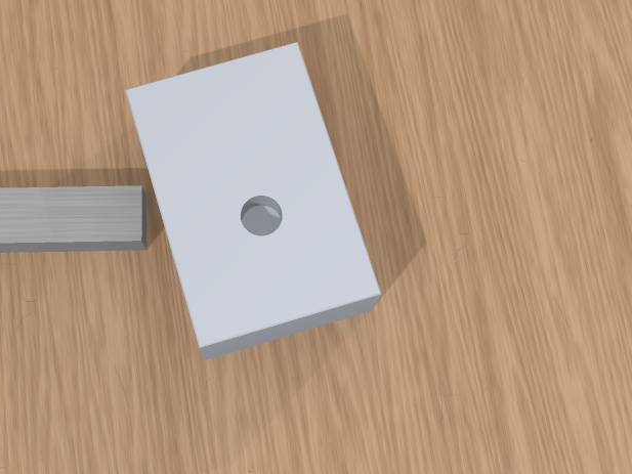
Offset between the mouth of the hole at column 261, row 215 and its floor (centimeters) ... 1 cm
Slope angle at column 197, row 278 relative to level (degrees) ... 0 degrees
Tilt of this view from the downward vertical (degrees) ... 15 degrees
